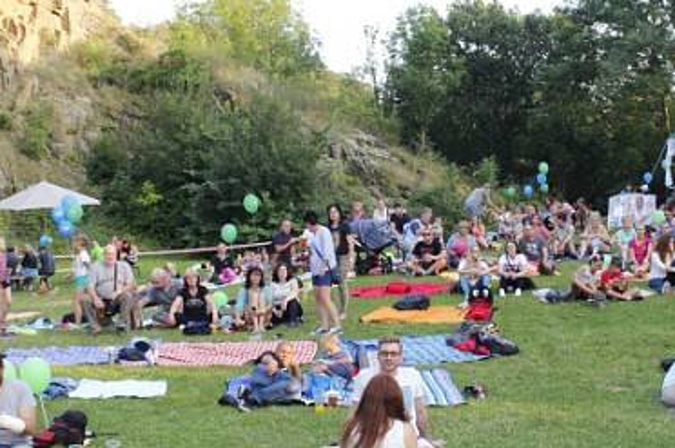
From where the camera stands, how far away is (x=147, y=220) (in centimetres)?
2752

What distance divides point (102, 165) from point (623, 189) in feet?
62.2

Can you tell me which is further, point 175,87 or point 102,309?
point 175,87

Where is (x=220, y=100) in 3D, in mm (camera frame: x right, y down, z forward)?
(-3719, -4028, 32599)

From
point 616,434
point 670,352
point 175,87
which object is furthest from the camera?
point 175,87

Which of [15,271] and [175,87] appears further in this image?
[175,87]

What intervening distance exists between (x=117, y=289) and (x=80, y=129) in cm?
1699

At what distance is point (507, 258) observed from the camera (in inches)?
651

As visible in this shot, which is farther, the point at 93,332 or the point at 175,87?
the point at 175,87

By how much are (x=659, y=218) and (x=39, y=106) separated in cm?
1815

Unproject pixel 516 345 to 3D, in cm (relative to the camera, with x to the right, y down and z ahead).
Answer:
(215, 146, 1168)

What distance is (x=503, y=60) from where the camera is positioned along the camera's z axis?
130ft

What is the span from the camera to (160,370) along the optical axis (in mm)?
11223

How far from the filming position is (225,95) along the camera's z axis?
33013 mm

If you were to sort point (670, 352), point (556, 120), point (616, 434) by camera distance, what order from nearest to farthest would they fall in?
point (616, 434) → point (670, 352) → point (556, 120)

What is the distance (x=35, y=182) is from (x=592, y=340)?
19.9 metres

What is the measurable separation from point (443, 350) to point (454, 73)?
28.1 metres

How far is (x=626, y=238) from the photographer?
17.8 m

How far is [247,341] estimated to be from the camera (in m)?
13.2

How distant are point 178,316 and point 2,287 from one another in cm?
249

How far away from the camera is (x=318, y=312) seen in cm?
1407

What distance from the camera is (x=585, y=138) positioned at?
1492 inches

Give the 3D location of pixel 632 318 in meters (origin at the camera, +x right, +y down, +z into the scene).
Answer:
(4.11, 1.33, 13.37)
